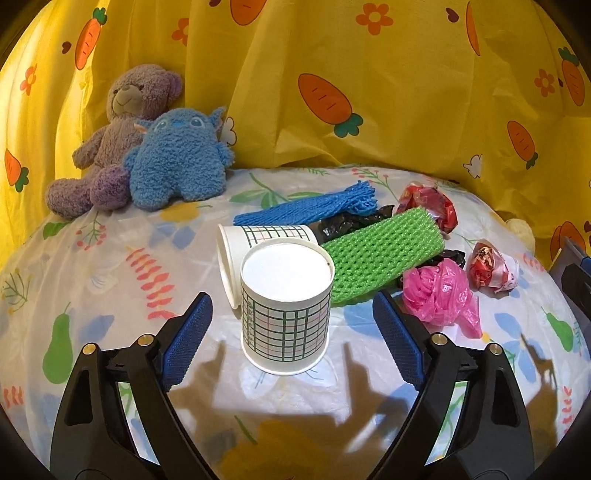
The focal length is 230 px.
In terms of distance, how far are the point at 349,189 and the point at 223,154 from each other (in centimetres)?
22.9

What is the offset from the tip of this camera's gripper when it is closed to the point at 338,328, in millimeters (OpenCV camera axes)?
(37, 40, 38)

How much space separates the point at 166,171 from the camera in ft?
0.99

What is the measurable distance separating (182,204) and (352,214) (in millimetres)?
256

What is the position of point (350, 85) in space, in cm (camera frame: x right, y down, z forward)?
(11.6, -30.1, 37.0)

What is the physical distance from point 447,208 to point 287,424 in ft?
0.98

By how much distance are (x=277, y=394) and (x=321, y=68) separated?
49.5cm

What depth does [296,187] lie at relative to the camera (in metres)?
0.36

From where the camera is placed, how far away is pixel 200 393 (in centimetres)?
11.5

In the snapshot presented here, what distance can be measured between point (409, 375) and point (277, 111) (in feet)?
1.22

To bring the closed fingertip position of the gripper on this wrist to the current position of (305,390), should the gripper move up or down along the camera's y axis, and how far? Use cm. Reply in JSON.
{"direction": "down", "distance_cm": 7.0}

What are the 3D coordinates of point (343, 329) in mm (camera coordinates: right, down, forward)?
(41, 76, 167)

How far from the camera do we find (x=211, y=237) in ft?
0.85

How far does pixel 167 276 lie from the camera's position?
201 millimetres

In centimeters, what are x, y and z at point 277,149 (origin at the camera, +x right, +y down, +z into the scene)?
(-2.7, -15.0, 37.4)

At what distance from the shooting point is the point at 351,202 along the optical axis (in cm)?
21.0

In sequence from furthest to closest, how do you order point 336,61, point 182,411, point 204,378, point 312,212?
point 336,61 → point 312,212 → point 204,378 → point 182,411

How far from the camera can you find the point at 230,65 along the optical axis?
0.33m

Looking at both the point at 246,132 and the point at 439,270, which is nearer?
the point at 439,270

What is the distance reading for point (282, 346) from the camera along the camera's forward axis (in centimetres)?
11.7

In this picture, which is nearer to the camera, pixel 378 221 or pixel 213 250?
pixel 378 221

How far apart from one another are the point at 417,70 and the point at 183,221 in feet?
1.54

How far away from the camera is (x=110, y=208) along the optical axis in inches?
11.43

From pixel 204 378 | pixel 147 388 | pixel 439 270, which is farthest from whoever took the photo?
pixel 439 270

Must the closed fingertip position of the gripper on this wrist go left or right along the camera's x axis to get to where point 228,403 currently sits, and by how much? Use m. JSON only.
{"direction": "left", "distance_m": 0.042}

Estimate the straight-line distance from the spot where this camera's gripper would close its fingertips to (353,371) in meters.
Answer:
0.08

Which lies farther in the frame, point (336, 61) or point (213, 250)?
point (336, 61)
